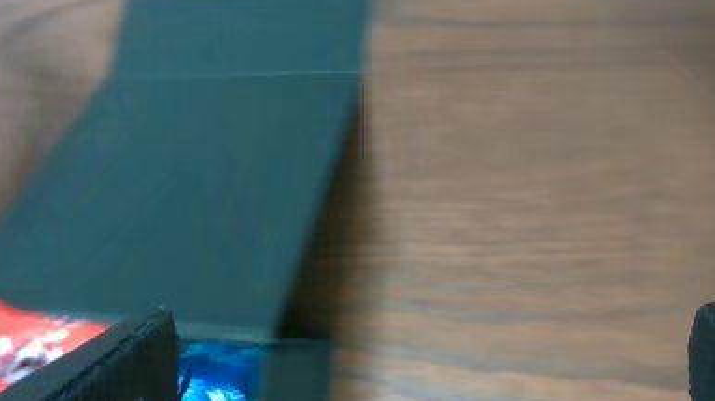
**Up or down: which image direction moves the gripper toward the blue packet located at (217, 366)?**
down

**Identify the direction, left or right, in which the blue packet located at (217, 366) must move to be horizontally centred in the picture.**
right

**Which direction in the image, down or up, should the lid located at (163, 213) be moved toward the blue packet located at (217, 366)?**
down

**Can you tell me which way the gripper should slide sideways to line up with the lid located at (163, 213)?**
left

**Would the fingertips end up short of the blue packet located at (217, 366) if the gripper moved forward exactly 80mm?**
yes

